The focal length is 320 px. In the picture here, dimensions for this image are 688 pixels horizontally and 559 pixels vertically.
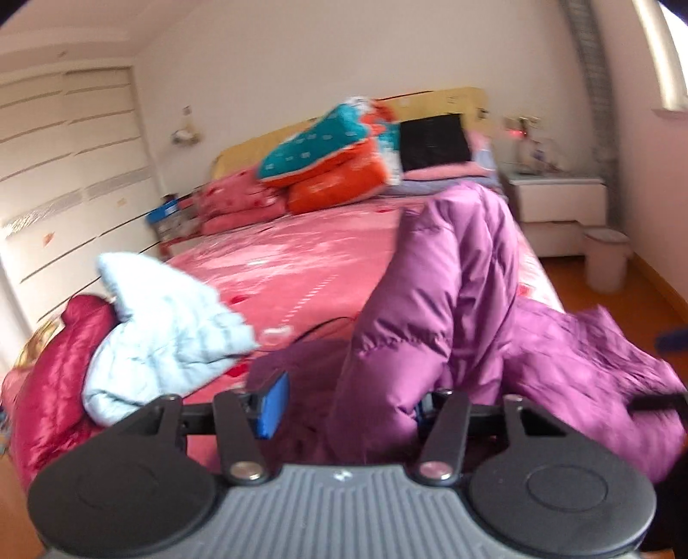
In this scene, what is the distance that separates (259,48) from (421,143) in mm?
1427

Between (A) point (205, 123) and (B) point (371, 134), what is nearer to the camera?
(B) point (371, 134)

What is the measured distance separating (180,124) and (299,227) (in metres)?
1.872

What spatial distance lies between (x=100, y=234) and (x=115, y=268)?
2.233 meters

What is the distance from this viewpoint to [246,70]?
1.786 m

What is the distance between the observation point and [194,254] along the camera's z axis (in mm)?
1480

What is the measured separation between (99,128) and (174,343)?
273.6cm

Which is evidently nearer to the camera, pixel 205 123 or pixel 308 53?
pixel 308 53

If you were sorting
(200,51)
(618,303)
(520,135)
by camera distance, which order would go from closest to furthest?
(618,303) → (520,135) → (200,51)

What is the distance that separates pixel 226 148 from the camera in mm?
2136

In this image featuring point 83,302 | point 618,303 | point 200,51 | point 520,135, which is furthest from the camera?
point 200,51

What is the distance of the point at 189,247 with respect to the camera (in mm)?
2109

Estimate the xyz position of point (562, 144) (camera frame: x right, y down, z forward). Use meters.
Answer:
(1.258, -0.916, 1.403)

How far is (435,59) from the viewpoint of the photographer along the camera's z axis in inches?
56.25

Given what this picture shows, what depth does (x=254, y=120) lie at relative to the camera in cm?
197.1

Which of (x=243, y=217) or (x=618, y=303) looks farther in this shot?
(x=243, y=217)

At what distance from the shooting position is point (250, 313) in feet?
2.119

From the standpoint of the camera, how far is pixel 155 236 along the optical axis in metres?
2.485

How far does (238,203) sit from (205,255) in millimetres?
460

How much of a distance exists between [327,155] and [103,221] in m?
1.960

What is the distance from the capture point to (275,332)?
549 millimetres

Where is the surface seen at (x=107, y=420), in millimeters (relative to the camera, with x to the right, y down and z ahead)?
(-308, 153, 311)

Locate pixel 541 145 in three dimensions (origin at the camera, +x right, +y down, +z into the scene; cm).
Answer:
(113.1, -90.8, 146.2)
